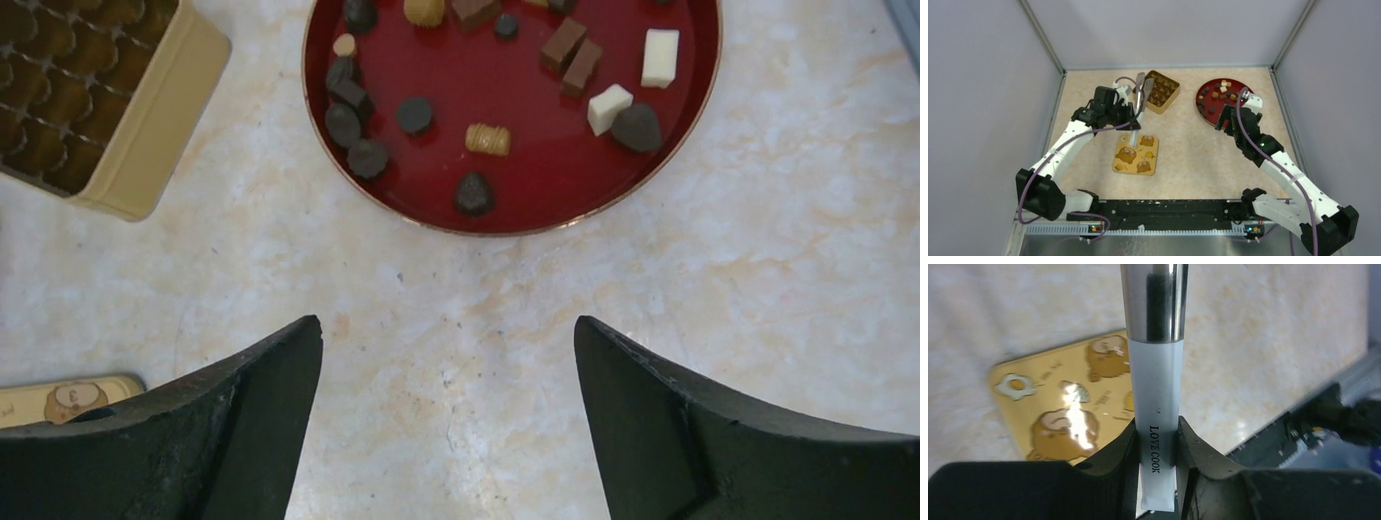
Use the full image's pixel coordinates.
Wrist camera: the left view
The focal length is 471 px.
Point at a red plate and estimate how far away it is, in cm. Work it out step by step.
Location: (532, 180)
Edges: (310, 117), (698, 117)
Size in the image = 698 − 310 = 388 px
Real size ≈ 27.3 cm
Depth = focal length × real size / size in the image = 471 × 27.3 / 388 = 33.1 cm
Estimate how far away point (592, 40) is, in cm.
35.1
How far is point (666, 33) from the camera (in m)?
0.324
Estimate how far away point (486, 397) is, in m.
0.323
